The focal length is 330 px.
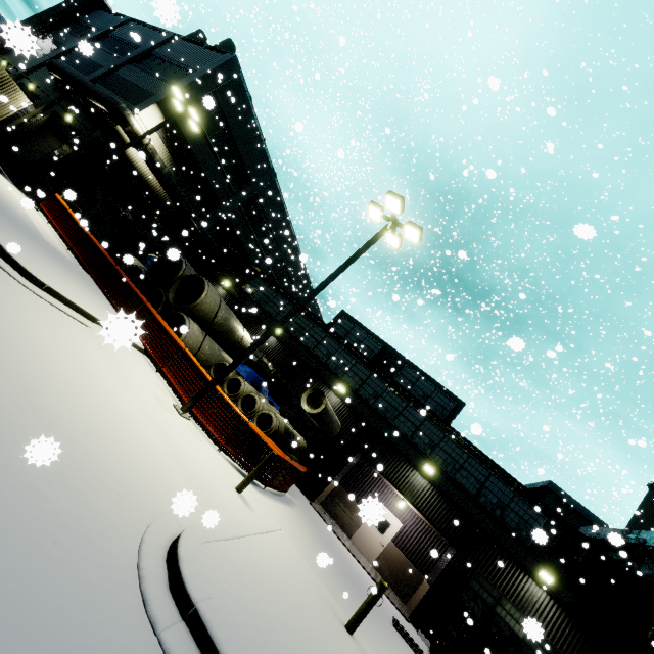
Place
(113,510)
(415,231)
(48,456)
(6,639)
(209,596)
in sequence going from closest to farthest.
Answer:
(48,456)
(6,639)
(209,596)
(113,510)
(415,231)

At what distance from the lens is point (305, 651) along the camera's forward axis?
16.0 ft

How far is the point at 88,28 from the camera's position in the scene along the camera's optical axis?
29.7 metres

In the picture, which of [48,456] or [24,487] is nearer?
[48,456]

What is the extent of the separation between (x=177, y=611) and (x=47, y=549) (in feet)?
5.24

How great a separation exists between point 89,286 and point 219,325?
18.5 feet

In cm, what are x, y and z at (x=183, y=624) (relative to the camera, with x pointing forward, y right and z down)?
(364, -160, 331)

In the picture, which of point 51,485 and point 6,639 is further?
point 51,485

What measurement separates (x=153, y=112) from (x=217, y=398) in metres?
19.1

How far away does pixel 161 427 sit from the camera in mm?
7805

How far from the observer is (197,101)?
70.0 ft

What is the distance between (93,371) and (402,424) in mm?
14733

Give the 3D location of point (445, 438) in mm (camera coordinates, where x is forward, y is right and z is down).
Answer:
(17156, 6192, 5871)

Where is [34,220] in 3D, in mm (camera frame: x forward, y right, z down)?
(14438, -12926, -4715)

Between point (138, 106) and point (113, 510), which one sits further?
point (138, 106)

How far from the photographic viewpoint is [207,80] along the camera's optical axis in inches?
816

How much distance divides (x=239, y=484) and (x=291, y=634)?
13.4ft

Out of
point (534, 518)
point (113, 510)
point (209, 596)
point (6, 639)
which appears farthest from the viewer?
point (534, 518)

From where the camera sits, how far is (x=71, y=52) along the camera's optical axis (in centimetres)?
2681

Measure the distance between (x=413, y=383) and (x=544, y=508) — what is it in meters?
9.25

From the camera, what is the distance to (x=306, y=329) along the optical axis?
21.7m

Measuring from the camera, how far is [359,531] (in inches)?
683

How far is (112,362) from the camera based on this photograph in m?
8.70
